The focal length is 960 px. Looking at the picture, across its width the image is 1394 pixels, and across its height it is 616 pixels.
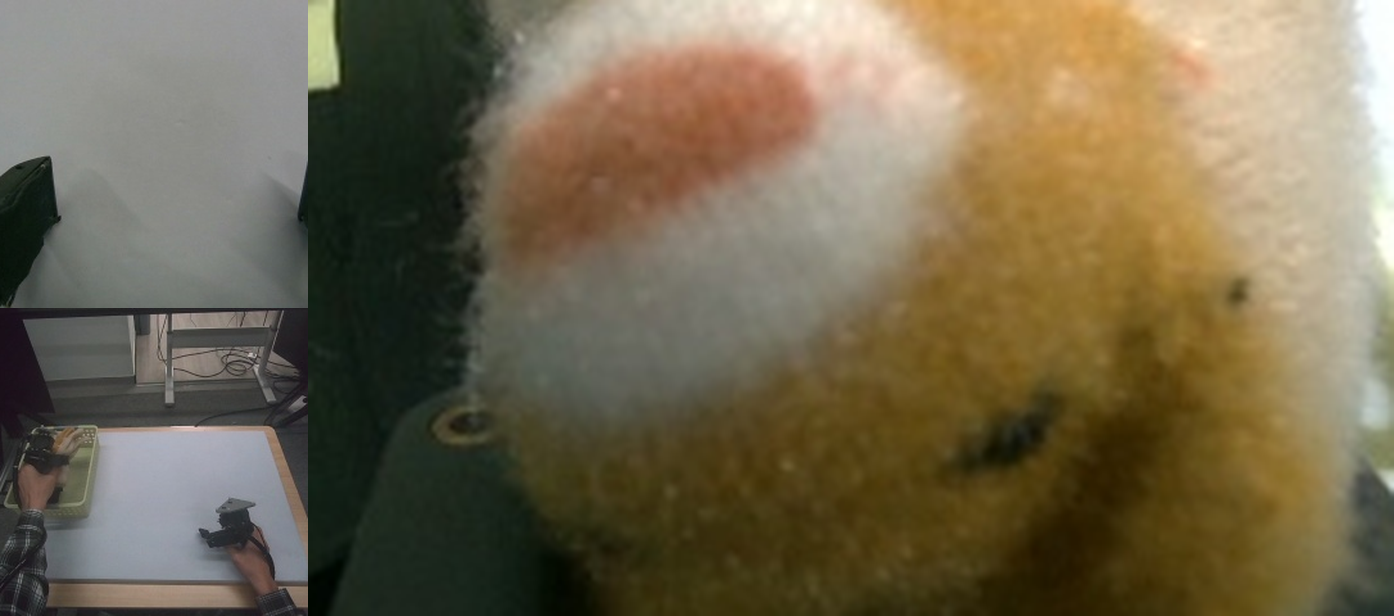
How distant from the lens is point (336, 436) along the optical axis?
0.515ft

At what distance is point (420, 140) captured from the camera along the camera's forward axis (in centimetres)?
18.0

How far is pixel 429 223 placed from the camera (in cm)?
17.3

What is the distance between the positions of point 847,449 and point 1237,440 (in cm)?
2.3

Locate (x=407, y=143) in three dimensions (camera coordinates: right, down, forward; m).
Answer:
(-0.087, -0.032, 0.179)

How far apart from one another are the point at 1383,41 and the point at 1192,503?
0.727ft

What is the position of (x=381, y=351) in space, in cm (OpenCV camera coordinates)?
(-8.4, 0.8, 16.2)

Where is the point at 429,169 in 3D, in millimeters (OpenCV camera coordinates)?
(-81, -27, 177)

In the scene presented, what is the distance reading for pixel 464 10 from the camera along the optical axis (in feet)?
0.667

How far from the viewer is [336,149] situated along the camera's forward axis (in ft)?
0.577

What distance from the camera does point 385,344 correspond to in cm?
16.3

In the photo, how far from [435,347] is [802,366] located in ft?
0.437

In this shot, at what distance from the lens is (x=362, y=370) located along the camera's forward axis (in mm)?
161

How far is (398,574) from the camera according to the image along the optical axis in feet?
0.220

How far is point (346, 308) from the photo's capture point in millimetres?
164
